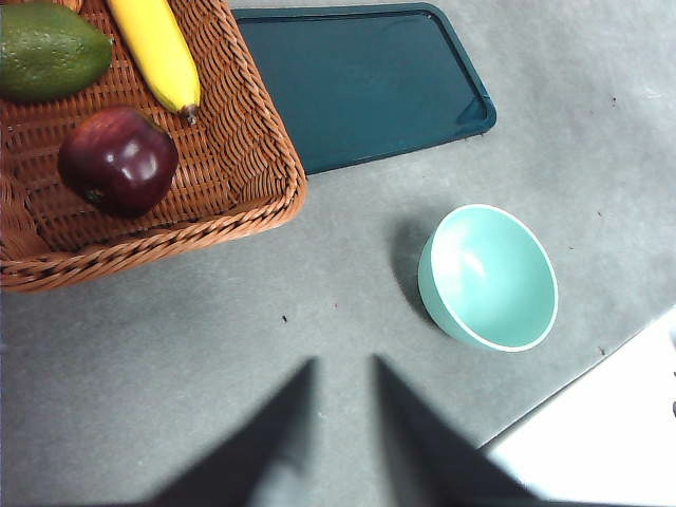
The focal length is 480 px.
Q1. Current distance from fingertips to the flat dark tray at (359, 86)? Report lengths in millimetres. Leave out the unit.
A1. 385

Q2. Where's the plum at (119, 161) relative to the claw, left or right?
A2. left

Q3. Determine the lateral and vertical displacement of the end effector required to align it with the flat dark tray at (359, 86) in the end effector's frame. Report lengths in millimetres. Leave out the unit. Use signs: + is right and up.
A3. [12, 61]

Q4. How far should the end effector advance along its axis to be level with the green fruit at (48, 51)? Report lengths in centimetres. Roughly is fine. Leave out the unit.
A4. 21

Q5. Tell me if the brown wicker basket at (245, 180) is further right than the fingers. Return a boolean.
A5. False

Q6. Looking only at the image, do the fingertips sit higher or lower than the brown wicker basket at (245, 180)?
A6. Lower

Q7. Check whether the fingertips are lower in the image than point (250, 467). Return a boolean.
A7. False

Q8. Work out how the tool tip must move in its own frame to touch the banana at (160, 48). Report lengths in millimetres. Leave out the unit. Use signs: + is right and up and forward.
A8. [-128, 88, 254]

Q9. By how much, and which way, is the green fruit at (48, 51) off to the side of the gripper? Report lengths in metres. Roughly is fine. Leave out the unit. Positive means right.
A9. -0.18

